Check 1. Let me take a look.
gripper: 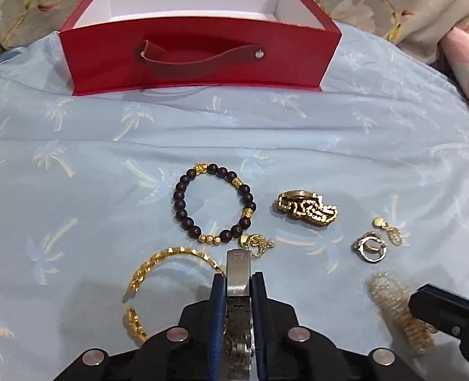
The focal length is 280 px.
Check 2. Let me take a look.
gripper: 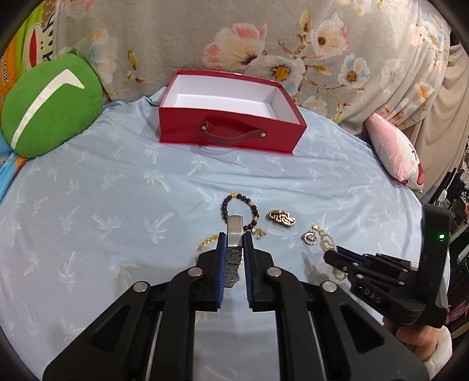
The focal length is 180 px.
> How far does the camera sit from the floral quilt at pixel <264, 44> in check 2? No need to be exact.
Roughly 409 mm.
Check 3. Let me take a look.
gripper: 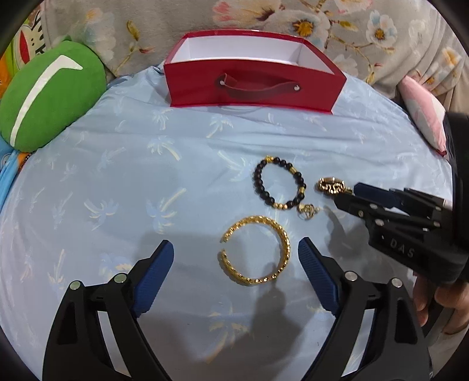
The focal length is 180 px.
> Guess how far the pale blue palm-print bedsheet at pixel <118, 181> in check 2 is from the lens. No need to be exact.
I'd say 262 mm.
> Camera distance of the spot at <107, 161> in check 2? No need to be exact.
I'd say 287 mm.
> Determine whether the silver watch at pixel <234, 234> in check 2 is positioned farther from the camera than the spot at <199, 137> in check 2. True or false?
false
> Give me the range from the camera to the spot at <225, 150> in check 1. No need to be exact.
Around 228 mm.
